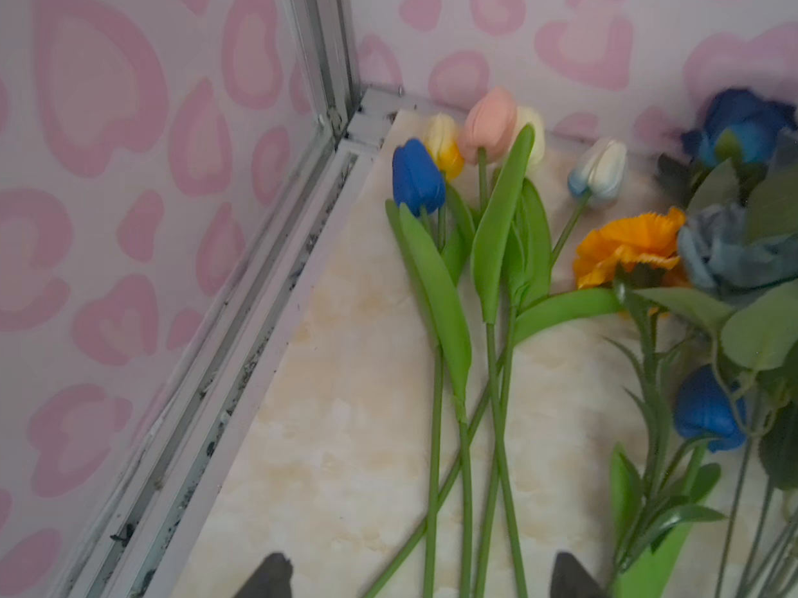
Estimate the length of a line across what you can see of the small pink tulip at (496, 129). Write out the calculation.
Physical size ≈ 3.1 cm
Edge pixels: (467, 118), (513, 136)
Size in the image = √((513 - 467)² + (136 - 118)²) = 49 px
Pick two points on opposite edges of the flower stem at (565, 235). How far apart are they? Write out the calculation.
Physical size ≈ 5.5 cm
Edge pixels: (551, 264), (587, 191)
Size in the image = √((587 - 551)² + (264 - 191)²) = 81 px
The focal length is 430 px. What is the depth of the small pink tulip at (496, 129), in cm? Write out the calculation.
Depth = focal length · physical size / size in the image = 430 · 3.1 / 49 = 27.2 cm
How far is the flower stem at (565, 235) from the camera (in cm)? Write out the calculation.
Depth = focal length · physical size / size in the image = 430 · 5.5 / 81 = 29.2 cm
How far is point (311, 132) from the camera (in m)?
0.381
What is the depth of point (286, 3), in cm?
30.5
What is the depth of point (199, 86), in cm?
25.6
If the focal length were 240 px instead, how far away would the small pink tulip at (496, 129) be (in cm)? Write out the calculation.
Depth = focal length · physical size / size in the image = 240 · 3.1 / 49 = 15.2 cm
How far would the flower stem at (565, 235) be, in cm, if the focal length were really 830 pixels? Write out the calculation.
Depth = focal length · physical size / size in the image = 830 · 5.5 / 81 = 56.4 cm
